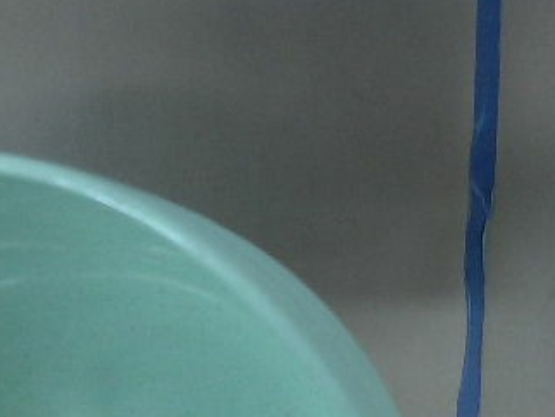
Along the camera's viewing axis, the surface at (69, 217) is 18 centimetres out.
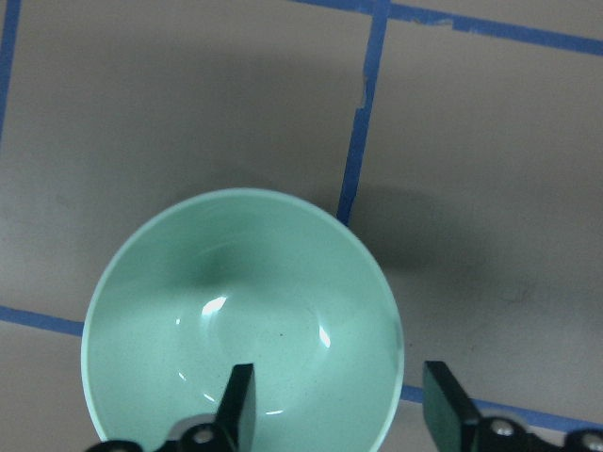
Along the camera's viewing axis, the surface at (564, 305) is 28 centimetres out.
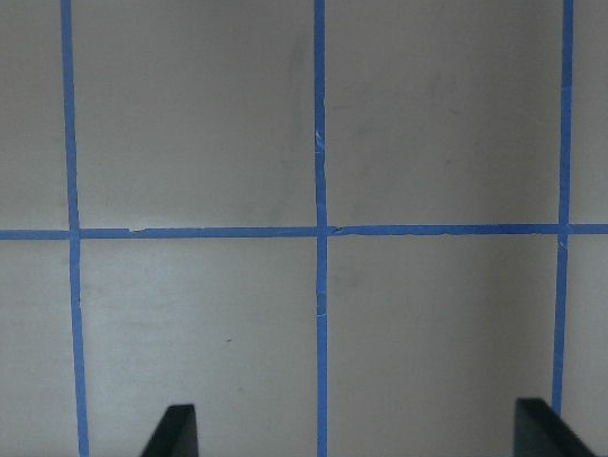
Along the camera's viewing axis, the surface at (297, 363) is 54 centimetres out.
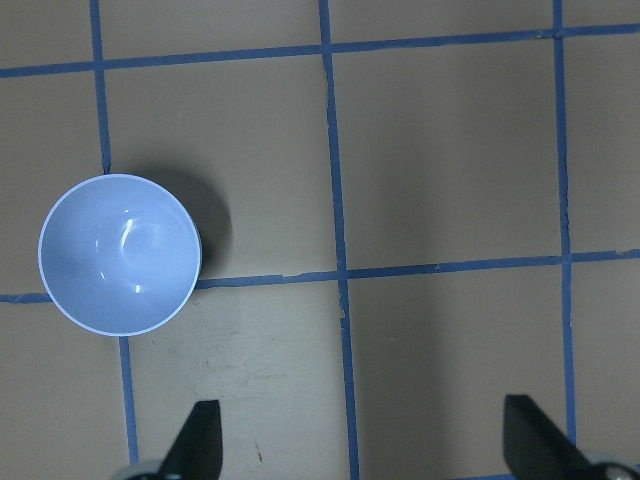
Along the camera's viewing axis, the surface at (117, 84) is 49 centimetres out.
